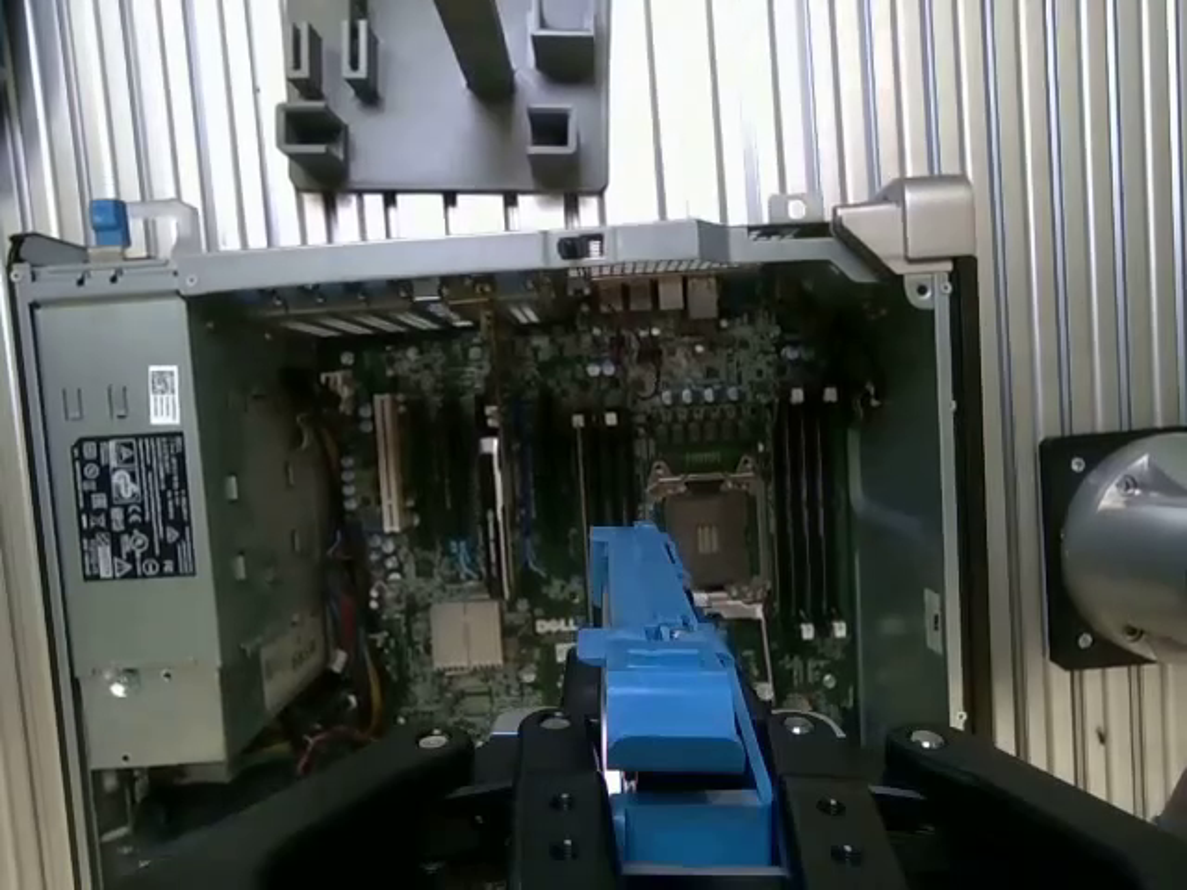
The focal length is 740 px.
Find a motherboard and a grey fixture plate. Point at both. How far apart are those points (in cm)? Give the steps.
Motherboard: pixel (681, 403), depth ≈ 46.7 cm
Grey fixture plate: pixel (427, 138), depth ≈ 46.8 cm
Offset in the image plane ≈ 23.5 cm
Depth offset = 46.8 − 46.7 = 0.1 cm
Straight-line distance = √(offset in the image plane² + depth offset²) = √(23.5² + 0.1²) = 23.5 cm
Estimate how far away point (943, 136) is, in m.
0.473
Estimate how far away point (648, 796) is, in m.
0.106
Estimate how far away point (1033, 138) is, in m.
0.473
